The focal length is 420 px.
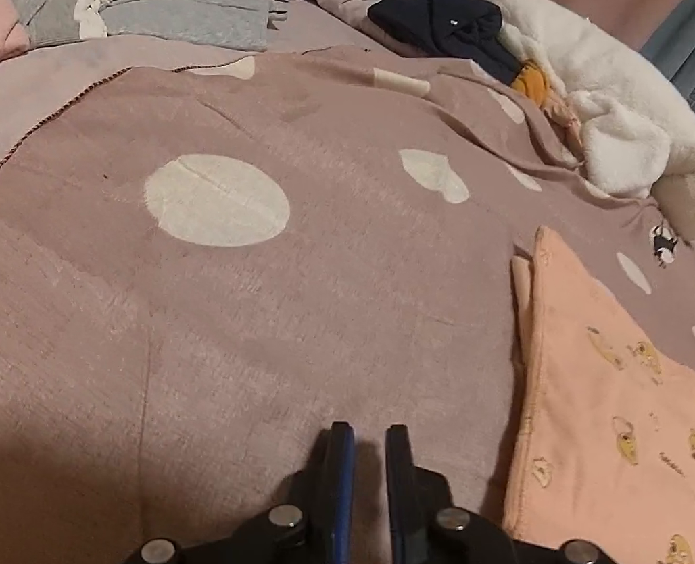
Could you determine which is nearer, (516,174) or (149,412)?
(149,412)

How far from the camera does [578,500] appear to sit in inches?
4.99

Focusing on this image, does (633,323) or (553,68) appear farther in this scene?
(553,68)

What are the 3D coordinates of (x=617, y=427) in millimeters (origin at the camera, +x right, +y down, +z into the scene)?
(131, 68, 162)

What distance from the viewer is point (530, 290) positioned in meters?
0.227

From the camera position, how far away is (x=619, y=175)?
1.656 ft

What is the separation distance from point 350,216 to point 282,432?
12.2 cm

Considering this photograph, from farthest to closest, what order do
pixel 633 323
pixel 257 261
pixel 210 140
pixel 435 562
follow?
pixel 633 323
pixel 210 140
pixel 257 261
pixel 435 562

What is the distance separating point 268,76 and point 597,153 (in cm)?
48.0

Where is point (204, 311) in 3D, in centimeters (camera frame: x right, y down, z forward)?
(-4.7, 0.9, 13.2)

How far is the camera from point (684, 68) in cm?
86.7

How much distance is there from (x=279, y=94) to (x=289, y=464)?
255 millimetres

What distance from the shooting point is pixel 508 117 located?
0.455 meters

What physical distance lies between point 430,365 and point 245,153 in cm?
13.9

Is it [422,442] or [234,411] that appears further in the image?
[422,442]

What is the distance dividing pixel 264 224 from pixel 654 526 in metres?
0.238

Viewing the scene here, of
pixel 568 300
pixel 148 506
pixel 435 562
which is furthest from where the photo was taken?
pixel 568 300

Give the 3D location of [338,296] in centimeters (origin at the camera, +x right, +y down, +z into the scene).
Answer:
(-0.4, 0.6, 16.5)

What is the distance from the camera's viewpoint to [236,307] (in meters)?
0.139

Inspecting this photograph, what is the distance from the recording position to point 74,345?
101 millimetres

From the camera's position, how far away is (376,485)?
116 millimetres

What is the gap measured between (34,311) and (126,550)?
2.95 inches

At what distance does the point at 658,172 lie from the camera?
486 mm
